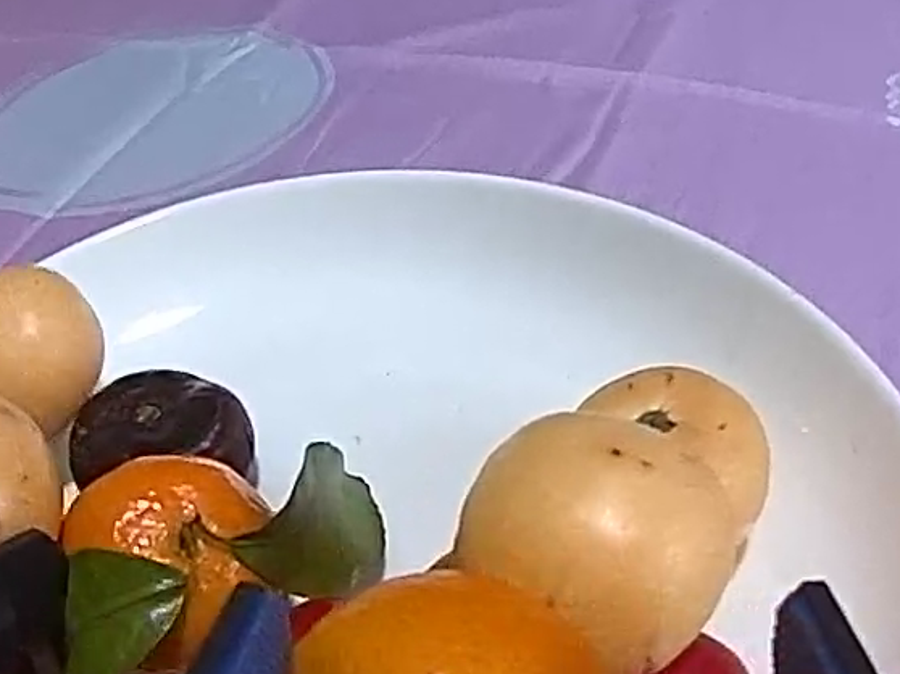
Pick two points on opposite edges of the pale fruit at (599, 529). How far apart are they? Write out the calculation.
Physical size: about 4.2 cm
Endpoints: (494, 452), (712, 611)
Size in pixels = sqrt((712 - 494)^2 + (611 - 452)^2) = 270 px
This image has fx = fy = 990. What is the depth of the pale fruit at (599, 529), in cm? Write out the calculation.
Distance from the camera = focal length * physical size / size in pixels = 990 * 4.2 / 270 = 15.4 cm
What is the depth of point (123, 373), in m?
0.25
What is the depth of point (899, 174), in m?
0.34
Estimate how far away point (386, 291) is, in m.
0.27
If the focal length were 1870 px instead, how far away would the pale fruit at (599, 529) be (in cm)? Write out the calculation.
Distance from the camera = focal length * physical size / size in pixels = 1870 * 4.2 / 270 = 29.1 cm
